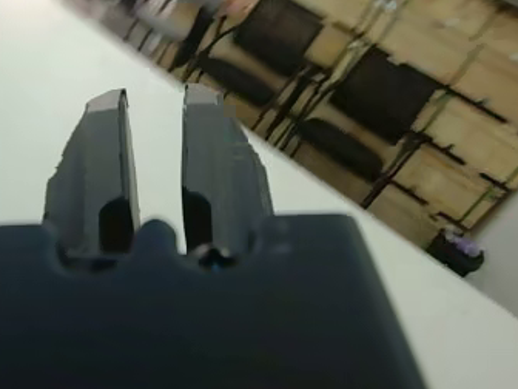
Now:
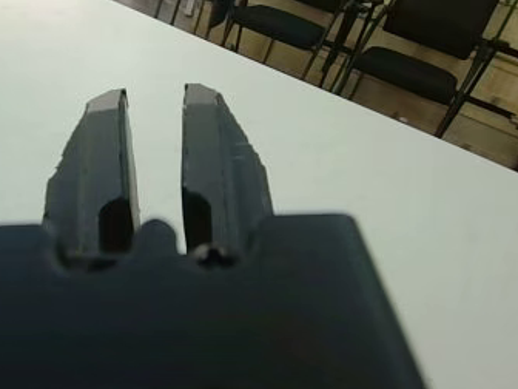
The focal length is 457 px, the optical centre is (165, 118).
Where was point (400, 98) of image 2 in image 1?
[332, 168]
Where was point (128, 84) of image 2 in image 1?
hidden
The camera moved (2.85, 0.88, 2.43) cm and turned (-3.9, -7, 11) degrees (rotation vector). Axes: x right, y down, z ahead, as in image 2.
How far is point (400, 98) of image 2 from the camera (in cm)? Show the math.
In image 1: (332, 168)
Lens distortion: small
With the camera's turn undone = (332, 168) rotated by (3.9, 7, -11) degrees = (402, 99)
Disparity in x = 402 − 400 = 2 px, too small to triangulate
Depth by eye ≈ 257.6 cm
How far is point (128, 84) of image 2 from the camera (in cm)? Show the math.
In image 1: hidden, so can't triangulate
Depth by eye ≈ 48.3 cm
